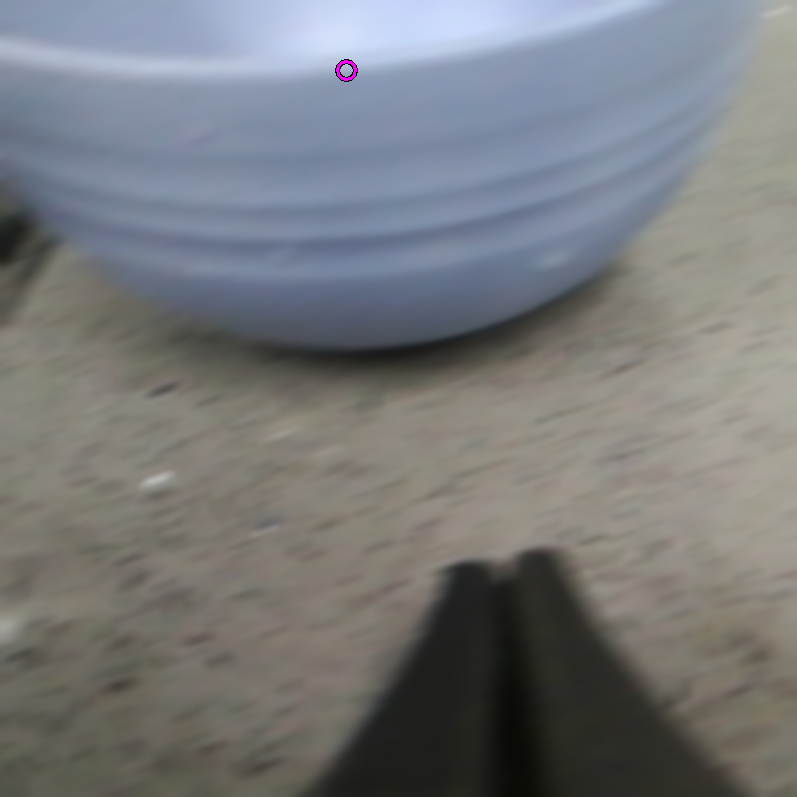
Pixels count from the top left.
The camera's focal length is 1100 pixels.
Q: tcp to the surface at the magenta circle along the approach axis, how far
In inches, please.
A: 1.3 inches.
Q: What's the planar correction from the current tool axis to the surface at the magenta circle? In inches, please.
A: Move 0.8 inches left and 2.2 inches up.
